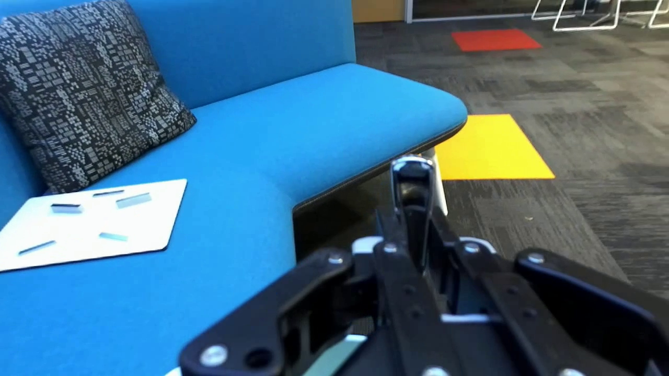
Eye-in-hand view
closer to camera: the point at (x=326, y=134) or the point at (x=605, y=282)? Answer: the point at (x=605, y=282)
Does the point at (x=477, y=208) sit beyond the 2.5 m mark from the camera? Answer: no
How far into the scene is the point at (x=254, y=241), counting from the camera? Measure in m. Answer: 0.636 m
Is the point at (x=618, y=77) less than 5 m out from the lens? Answer: yes
What distance is the point at (x=208, y=72) from the camera at? Measure in m. Answer: 1.119 m
